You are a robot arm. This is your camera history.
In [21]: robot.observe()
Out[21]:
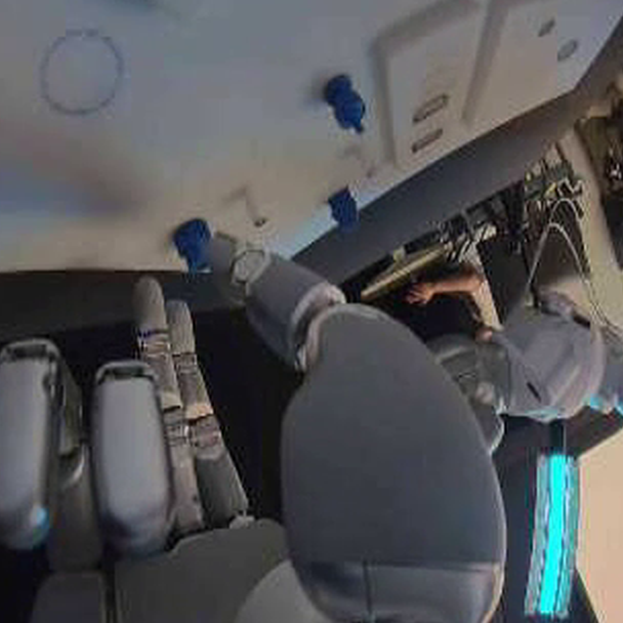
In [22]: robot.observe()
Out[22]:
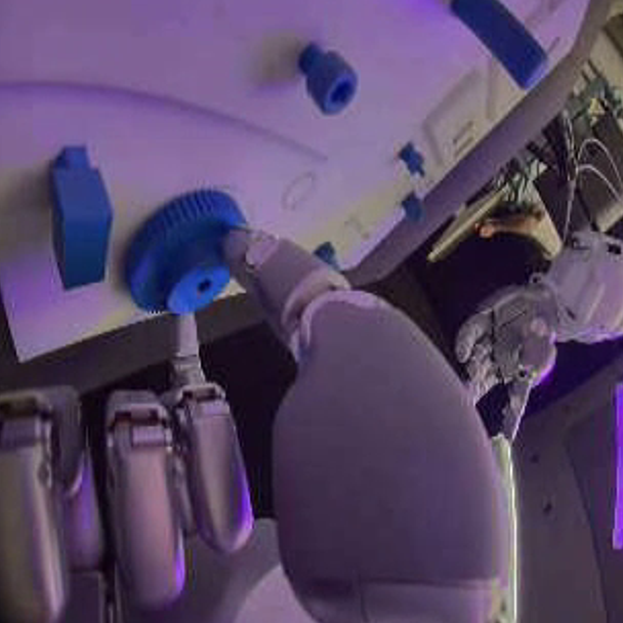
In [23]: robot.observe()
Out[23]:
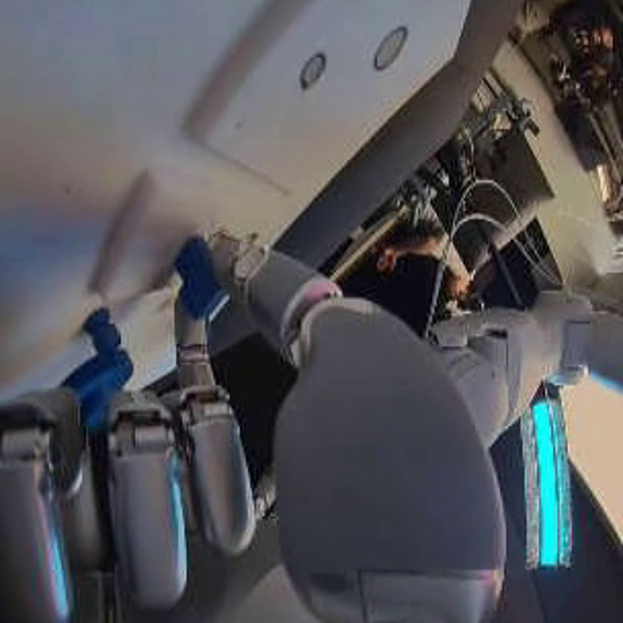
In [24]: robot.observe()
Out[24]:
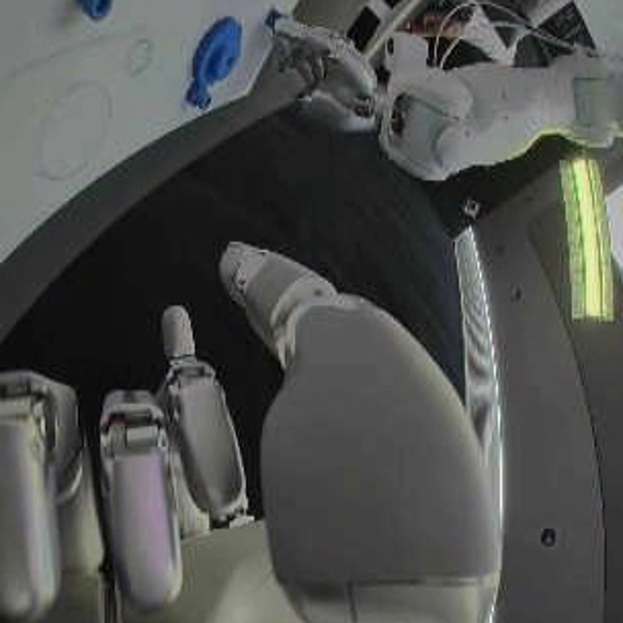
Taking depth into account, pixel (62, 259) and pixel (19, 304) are 5.7 centimetres apart.
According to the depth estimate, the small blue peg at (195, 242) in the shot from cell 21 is 14.2 centimetres from the camera.
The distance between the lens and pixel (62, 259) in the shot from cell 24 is 19.5 centimetres.
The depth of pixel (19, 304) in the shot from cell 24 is 15.2 centimetres.
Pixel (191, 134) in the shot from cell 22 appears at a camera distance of 7.9 centimetres.
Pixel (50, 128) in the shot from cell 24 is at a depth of 10.3 centimetres.
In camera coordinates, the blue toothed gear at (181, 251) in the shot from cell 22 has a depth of 10.1 centimetres.
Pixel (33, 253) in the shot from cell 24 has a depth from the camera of 14.9 centimetres.
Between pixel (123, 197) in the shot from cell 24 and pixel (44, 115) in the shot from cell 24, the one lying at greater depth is pixel (123, 197) in the shot from cell 24.
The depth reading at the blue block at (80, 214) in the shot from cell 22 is 4.5 centimetres.
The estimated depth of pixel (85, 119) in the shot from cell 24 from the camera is 12.8 centimetres.
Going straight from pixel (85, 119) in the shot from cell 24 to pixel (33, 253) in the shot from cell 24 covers 10.3 centimetres.
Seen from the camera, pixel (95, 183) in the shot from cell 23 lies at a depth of 6.0 centimetres.
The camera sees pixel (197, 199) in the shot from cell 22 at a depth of 9.9 centimetres.
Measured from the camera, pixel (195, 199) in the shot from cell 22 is 9.9 centimetres away.
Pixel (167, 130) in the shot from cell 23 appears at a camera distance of 7.0 centimetres.
